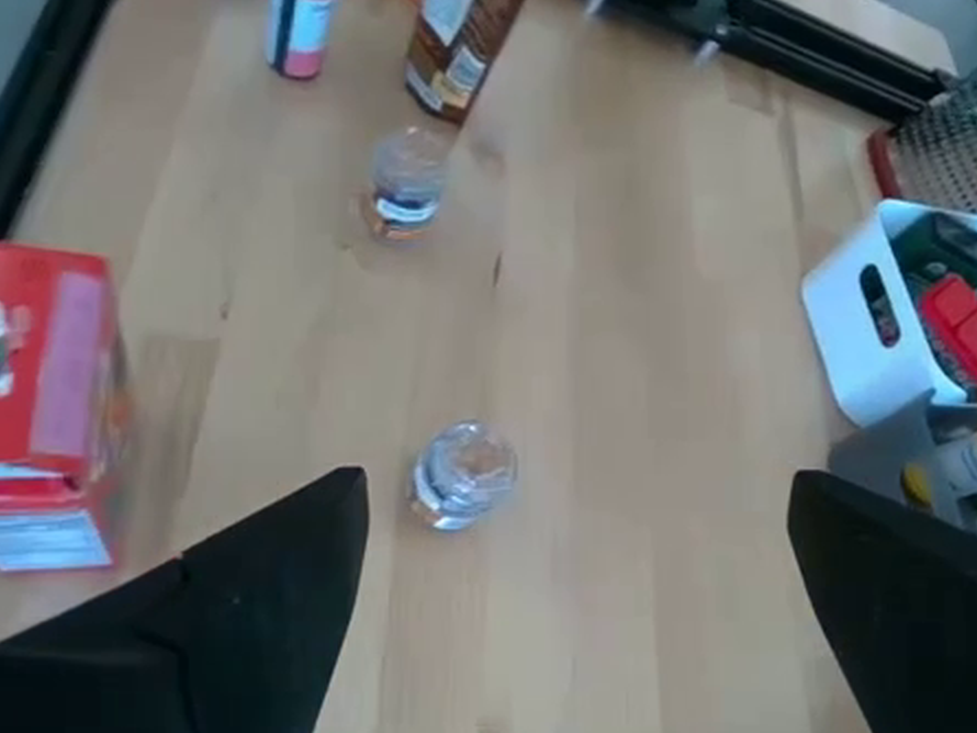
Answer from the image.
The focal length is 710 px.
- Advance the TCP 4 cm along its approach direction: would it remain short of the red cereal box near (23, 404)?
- yep
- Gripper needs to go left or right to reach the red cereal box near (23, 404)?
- left
